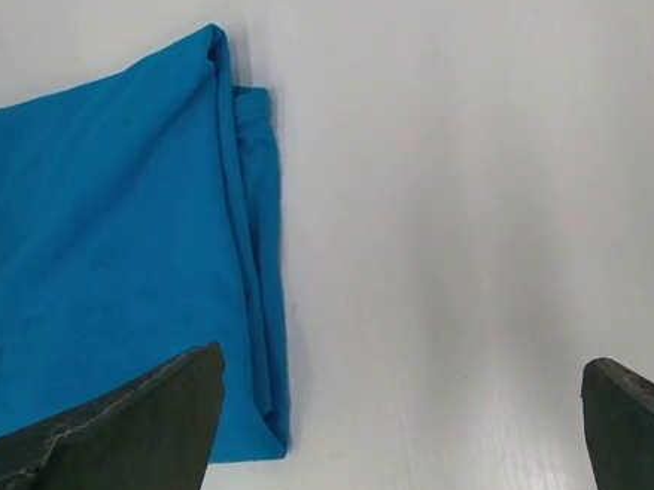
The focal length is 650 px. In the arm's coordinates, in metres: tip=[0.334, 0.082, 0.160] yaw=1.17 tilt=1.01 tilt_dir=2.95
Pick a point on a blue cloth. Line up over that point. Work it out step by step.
Blue cloth: pixel (99, 191)
Where the gripper would land: (507, 365)
Offset right in the picture ≈ -0.202 m
Offset up in the picture ≈ 0.085 m
Picture right, in the arm's axes = (cos(yaw), sin(yaw)) = (cos(1.17), sin(1.17)) = (0.390, 0.921)
Picture up, in the arm's axes = (-sin(yaw), cos(yaw)) = (-0.921, 0.390)
Move = offset right × picture right + offset up × picture up = -0.202 × (0.390, 0.921) + 0.085 × (-0.921, 0.390) = (-0.157, -0.153) m
New position = tip + move = (0.334, 0.082) + (-0.157, -0.153) = (0.177, -0.071) m
Length of the move = √((-0.157)² + (-0.153)²) = 0.219 m
Lined up to begin with (within 0.02 m)? 0.219 ≥ 0.02, so no
